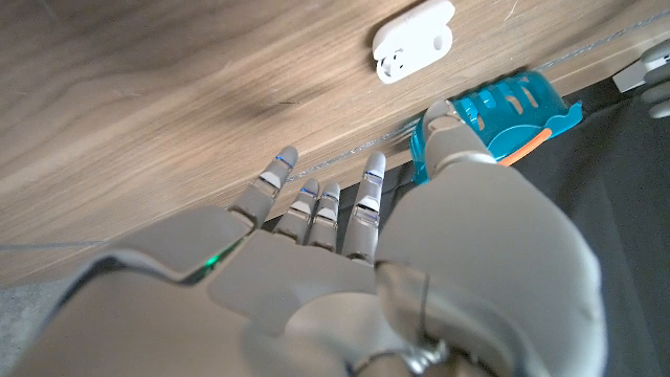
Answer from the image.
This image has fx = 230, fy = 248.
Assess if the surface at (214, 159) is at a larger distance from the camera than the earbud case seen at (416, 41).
Yes
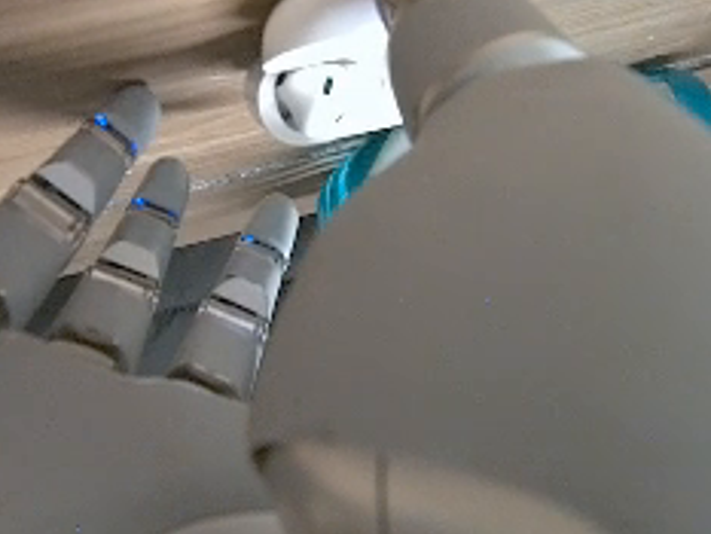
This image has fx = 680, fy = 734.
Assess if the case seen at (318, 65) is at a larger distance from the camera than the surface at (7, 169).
No
